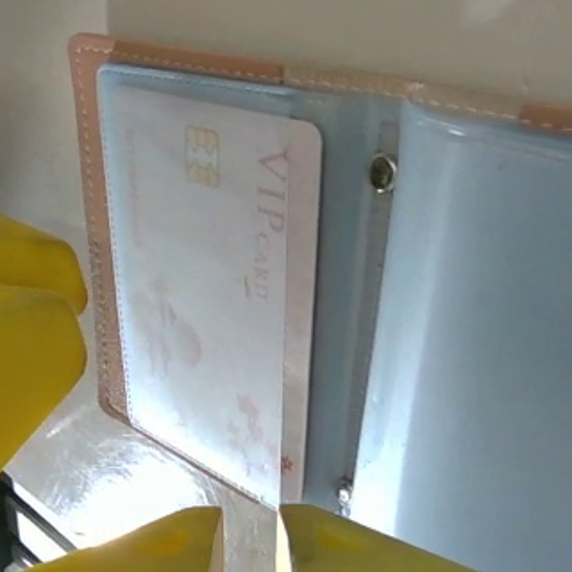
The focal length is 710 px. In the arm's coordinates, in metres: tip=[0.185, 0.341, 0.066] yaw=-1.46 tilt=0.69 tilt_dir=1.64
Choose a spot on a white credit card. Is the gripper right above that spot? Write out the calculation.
White credit card: at (215, 183)
Spot straight below the gripper: (411, 398)
Gap right in the picture ~ -0.048 m
Gap up in the picture ~ 0.029 m
Picture right, in the arm's axes = (cos(yaw), sin(yaw)) = (cos(-1.46), sin(-1.46)) = (0.111, -0.994)
Picture up, in the arm's axes = (-sin(yaw), cos(yaw)) = (0.994, 0.111)
Move = gap right * picture right + gap up * picture up = -0.048 * (0.111, -0.994) + 0.029 * (0.994, 0.111) = (0.023, 0.051) m
Goal = tip + move = (0.185, 0.341) + (0.023, 0.051) = (0.208, 0.392) m
Distance to move = sqrt(0.023**2 + 0.051**2) = 0.056 m
Lined up (within 0.02 m)? 0.056 >= 0.02, so no
